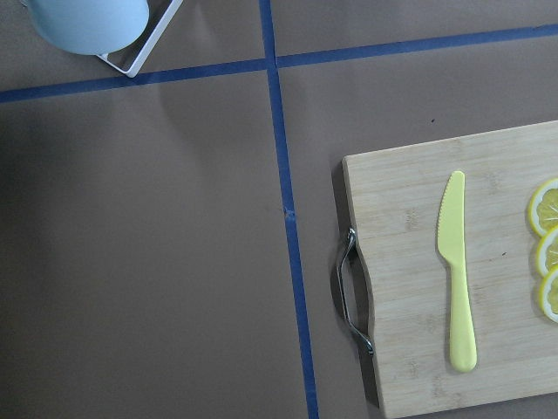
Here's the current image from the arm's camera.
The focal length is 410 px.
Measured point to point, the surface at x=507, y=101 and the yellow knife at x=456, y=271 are 158 mm apart.
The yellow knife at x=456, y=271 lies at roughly 355 mm from the camera.
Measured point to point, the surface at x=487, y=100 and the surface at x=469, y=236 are 122 mm apart.
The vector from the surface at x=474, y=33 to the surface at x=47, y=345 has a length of 474 mm.
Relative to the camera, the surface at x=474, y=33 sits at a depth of 358 mm.
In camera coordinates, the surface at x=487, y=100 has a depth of 361 mm.
